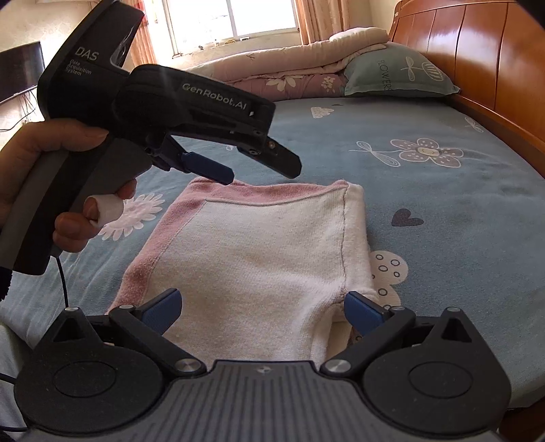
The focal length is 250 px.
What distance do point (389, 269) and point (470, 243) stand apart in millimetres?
117

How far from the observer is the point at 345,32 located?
0.787m

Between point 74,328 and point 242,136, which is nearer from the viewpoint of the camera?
point 74,328

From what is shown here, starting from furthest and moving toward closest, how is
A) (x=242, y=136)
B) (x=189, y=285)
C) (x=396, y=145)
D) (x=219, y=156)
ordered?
(x=219, y=156) > (x=396, y=145) > (x=189, y=285) > (x=242, y=136)

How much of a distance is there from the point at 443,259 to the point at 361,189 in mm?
121

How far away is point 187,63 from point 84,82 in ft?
9.331

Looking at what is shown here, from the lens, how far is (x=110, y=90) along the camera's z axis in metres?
0.097

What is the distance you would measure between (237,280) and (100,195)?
123 millimetres

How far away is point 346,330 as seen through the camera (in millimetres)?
162

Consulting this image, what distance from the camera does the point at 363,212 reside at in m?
0.239

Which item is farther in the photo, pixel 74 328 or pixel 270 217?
pixel 270 217

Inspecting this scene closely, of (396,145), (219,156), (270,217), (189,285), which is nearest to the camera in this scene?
(189,285)

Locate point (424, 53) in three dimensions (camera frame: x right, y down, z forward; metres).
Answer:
(0.735, -0.823, 0.755)

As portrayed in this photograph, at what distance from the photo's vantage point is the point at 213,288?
20.1cm

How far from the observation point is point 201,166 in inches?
9.06

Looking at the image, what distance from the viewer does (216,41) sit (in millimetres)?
2072

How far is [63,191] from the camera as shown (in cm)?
11.0

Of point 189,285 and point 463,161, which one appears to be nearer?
point 189,285

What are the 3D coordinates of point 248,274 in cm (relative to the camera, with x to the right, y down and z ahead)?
(-1.2, 3.4, 20.8)

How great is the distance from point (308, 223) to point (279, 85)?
2.809ft

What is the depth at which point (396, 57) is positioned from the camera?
0.654 m

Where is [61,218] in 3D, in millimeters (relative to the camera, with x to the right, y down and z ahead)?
(-116, -8, 111)

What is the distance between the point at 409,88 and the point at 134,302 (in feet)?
3.138
